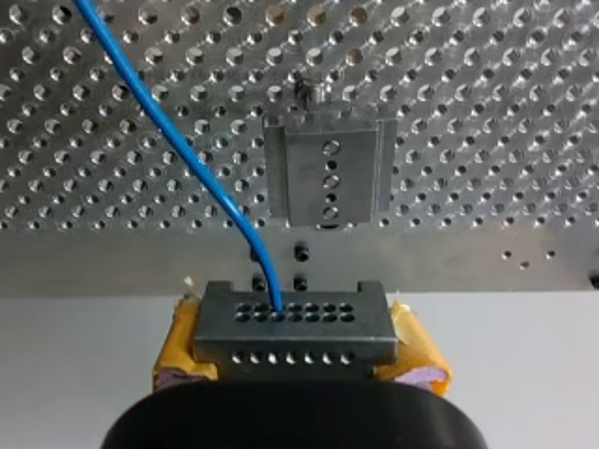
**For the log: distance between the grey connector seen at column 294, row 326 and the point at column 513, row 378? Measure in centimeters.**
40.3 cm

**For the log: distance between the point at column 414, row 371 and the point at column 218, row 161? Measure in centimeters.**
23.6 cm

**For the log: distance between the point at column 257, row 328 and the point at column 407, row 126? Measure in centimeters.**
22.8 cm

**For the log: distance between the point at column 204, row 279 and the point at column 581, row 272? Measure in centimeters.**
26.7 cm

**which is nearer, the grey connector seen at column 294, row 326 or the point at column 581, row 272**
The grey connector seen at column 294, row 326

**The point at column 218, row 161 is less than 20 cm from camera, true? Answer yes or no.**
No

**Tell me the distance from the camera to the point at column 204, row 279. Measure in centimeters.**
39.2 cm

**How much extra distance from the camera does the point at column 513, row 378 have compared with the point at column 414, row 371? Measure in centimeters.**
35.1 cm

